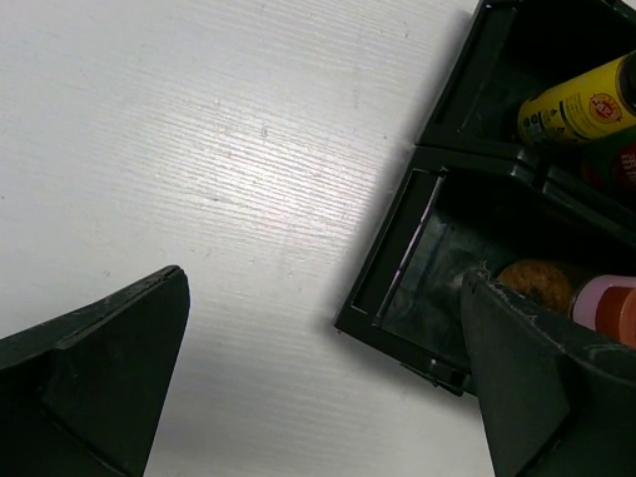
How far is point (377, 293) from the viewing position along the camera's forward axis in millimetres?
275

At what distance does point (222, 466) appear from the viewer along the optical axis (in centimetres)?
29.4

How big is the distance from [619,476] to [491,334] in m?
0.053

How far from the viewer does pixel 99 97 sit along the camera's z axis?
28.8 cm

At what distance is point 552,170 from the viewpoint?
0.257 metres

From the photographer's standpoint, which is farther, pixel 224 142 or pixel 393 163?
pixel 393 163

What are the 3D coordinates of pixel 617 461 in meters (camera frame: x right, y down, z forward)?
(0.039, 0.029, 0.063)

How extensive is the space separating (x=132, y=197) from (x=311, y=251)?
0.362ft

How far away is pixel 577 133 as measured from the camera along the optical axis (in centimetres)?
27.9

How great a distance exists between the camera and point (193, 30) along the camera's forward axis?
0.300m

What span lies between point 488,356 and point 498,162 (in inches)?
6.47

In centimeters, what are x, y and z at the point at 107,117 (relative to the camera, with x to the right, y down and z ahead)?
(-12.3, -7.1, 28.9)

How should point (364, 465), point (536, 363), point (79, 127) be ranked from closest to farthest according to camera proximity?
1. point (536, 363)
2. point (79, 127)
3. point (364, 465)

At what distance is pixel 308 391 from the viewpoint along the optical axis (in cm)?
30.5

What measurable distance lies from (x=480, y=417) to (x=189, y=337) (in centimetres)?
19.7

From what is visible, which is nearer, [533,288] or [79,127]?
[79,127]

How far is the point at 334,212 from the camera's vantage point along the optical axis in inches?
12.34

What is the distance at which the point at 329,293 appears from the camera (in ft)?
1.019

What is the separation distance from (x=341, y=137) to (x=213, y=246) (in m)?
0.106

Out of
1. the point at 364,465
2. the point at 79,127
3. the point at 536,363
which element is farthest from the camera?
the point at 364,465

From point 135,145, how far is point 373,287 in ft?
0.529

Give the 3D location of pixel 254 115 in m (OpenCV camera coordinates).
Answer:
(-0.039, -0.076, 0.306)

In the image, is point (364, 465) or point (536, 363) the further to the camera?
point (364, 465)
